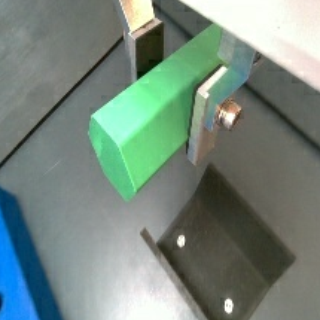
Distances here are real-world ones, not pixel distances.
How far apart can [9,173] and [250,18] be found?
0.410 meters

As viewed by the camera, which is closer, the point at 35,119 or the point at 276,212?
the point at 276,212

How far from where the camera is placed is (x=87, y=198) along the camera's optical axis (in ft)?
1.106

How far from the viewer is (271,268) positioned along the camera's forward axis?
0.256 meters

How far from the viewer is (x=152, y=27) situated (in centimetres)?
14.4

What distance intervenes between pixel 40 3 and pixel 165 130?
0.343m

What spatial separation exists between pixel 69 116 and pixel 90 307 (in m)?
0.229

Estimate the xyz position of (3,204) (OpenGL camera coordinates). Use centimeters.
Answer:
(-21.3, -4.6, -31.0)

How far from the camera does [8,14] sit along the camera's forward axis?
347 mm

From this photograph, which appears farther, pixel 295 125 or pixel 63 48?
pixel 63 48

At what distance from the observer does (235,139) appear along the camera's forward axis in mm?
333

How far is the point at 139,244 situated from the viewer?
305 millimetres

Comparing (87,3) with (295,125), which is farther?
(87,3)

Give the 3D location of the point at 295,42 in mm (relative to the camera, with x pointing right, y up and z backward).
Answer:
(36, 23, -62)

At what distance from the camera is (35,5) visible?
359 millimetres

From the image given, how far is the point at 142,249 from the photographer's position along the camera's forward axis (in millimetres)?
302

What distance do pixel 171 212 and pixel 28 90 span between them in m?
0.274

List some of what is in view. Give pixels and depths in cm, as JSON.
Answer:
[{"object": "dark notched block", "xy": [222, 259], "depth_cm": 27.7}]
